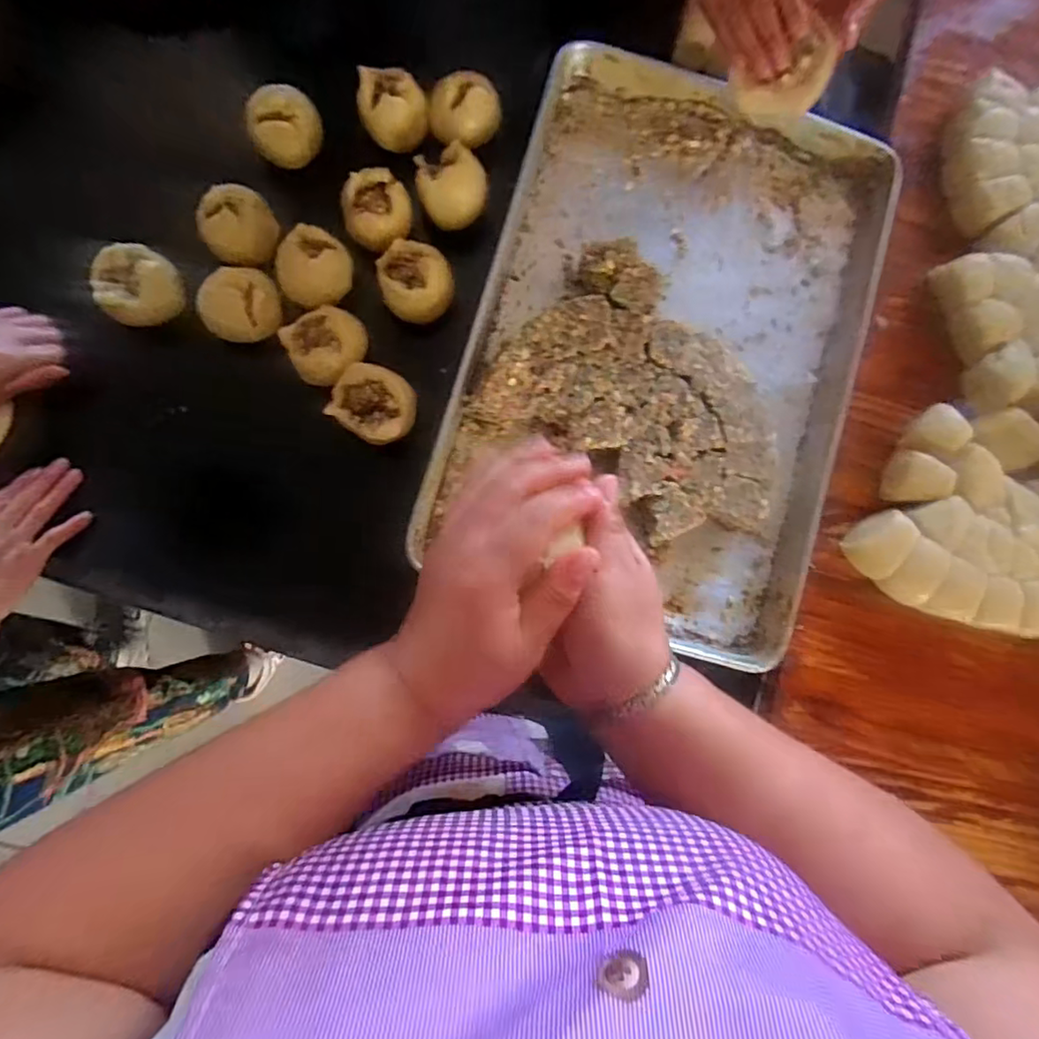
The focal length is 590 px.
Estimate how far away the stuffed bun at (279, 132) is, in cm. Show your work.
Edge pixels: (284, 84), (284, 169)
Physical span ≈ 9.0 cm
Apparent span = 169 − 84 = 85 px
Distance = focal length × physical span ÷ apparent span = 590 × 9.0 ÷ 85 = 62.5 cm
